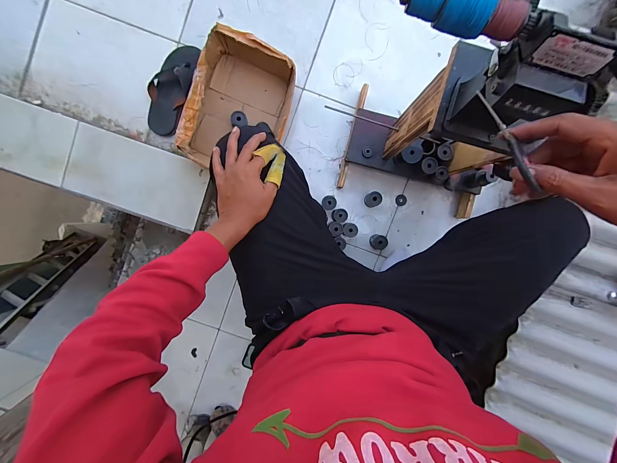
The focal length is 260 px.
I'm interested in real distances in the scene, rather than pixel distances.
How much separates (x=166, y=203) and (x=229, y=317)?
1.310ft

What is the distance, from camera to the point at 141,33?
78.8 cm

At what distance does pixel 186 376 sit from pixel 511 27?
1.070 meters

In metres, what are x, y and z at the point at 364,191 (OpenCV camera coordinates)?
(0.175, -0.128, 0.824)

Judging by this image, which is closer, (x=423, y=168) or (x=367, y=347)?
(x=367, y=347)

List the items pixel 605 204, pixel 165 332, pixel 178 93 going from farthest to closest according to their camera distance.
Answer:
1. pixel 178 93
2. pixel 165 332
3. pixel 605 204

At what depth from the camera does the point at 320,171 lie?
0.817 meters

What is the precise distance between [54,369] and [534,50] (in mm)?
604

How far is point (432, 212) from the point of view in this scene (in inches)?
32.73

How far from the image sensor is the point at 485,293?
0.485 meters

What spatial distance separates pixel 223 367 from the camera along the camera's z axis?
2.799 feet

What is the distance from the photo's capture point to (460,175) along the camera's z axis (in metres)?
0.731

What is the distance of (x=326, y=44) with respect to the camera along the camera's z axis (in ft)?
2.614

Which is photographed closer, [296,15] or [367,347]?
[367,347]

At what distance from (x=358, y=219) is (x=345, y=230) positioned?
0.075m

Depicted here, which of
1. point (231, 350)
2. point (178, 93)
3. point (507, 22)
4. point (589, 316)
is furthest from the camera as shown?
point (231, 350)

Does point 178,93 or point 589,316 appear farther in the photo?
point 178,93

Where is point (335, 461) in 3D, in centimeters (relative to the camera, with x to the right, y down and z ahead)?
(2.1, 17.7, 20.2)

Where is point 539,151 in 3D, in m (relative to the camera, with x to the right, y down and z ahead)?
(0.251, -0.087, 0.284)

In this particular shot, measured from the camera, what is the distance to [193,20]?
2.627 feet

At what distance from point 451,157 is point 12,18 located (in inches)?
53.43

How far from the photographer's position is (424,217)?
83.1 cm

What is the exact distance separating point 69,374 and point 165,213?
1.868ft
